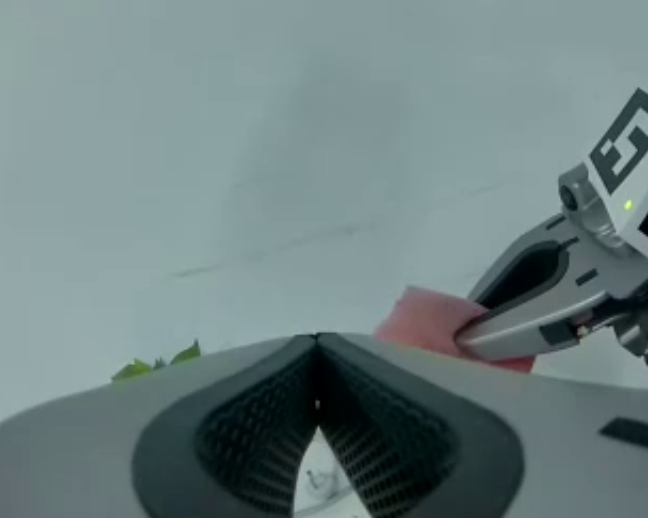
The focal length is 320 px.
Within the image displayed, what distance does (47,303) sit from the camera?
612 millimetres

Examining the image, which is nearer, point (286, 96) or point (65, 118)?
point (286, 96)

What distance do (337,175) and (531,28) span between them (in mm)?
379

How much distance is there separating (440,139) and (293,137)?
214 millimetres

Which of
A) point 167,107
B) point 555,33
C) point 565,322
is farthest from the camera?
point 167,107

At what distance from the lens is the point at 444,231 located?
1.433 ft

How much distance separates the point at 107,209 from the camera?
534 millimetres

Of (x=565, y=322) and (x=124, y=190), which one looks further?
(x=124, y=190)

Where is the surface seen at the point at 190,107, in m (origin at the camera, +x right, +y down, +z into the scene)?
(-0.225, -0.247, 0.469)

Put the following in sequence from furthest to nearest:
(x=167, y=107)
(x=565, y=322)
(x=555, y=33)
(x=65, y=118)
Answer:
1. (x=65, y=118)
2. (x=167, y=107)
3. (x=555, y=33)
4. (x=565, y=322)

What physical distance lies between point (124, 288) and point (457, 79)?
0.668m

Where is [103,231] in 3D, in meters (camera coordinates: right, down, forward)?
(-0.422, -0.037, 0.544)

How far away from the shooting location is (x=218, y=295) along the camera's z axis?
1.693 ft

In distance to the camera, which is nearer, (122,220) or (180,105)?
(180,105)

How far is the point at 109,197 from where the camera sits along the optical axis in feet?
1.735

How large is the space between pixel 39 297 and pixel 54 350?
0.131 meters

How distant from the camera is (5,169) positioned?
1.928 feet

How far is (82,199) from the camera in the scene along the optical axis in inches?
21.39

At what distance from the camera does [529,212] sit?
0.411m

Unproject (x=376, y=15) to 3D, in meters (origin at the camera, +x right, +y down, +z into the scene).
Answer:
(0.085, -0.361, 0.394)

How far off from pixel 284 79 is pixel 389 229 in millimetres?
276

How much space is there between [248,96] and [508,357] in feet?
1.542

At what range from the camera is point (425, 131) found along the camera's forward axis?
0.416 meters
